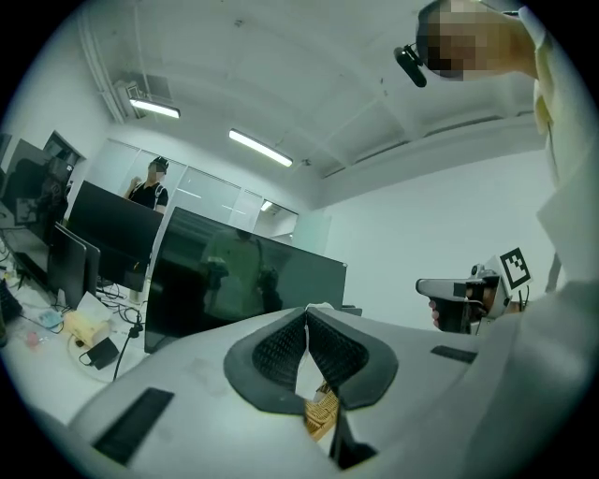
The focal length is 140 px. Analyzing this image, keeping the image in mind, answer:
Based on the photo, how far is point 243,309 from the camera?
0.332 metres

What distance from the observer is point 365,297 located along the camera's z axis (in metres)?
1.564

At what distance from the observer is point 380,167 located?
219.8cm

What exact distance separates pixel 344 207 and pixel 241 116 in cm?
271.4

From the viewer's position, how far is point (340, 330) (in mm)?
72

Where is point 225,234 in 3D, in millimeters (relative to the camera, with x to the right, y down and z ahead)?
(-195, -10, 334)

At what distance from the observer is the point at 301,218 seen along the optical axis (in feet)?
10.283

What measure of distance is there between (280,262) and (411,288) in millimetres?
1477

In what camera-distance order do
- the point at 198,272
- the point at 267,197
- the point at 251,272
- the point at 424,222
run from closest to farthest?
the point at 198,272 → the point at 251,272 → the point at 424,222 → the point at 267,197

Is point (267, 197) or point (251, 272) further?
point (267, 197)

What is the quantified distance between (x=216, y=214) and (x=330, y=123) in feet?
8.735

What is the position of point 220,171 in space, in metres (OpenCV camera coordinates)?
(-1.582, -1.305, 2.382)

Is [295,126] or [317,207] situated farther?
[317,207]

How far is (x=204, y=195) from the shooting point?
2.256 metres

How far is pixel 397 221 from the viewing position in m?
1.557

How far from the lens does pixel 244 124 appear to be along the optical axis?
234.9 cm

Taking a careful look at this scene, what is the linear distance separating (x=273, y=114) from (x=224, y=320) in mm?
2846

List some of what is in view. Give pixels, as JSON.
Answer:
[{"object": "wicker box", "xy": [323, 412]}]
